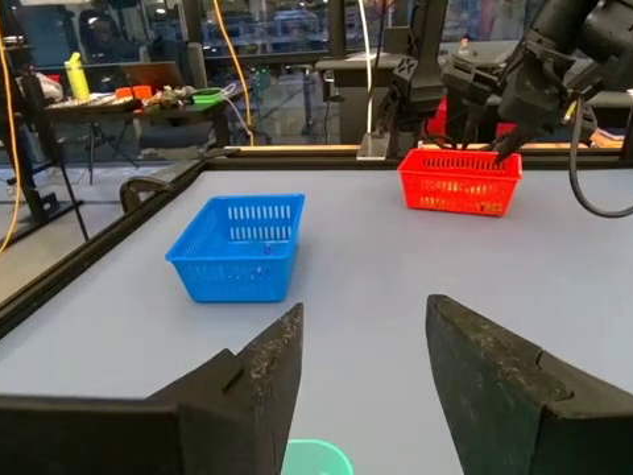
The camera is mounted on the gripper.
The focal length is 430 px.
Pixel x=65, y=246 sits 243.8 cm from the camera.
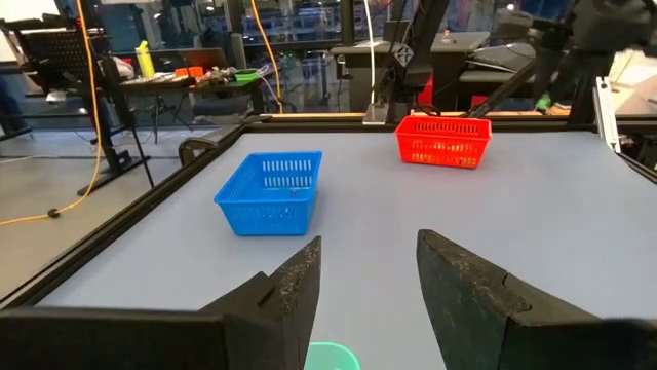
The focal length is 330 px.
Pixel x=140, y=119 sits 335.9 cm from the camera.
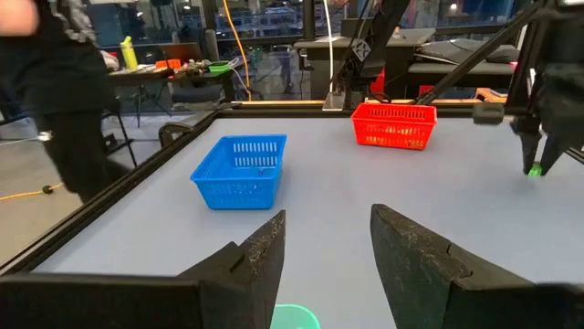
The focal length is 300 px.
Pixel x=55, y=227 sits 37.6 cm from the camera.
